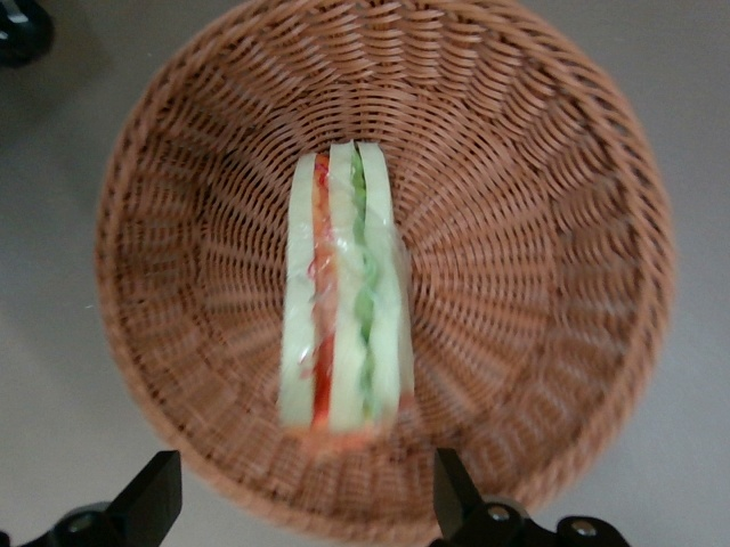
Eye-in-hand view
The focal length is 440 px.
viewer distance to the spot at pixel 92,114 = 285 mm
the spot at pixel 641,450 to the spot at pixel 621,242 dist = 141 mm
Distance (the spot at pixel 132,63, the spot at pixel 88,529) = 276 mm
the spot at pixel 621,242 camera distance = 208 mm
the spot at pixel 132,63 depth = 276 mm
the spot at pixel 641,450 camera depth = 265 mm
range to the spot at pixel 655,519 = 269 mm
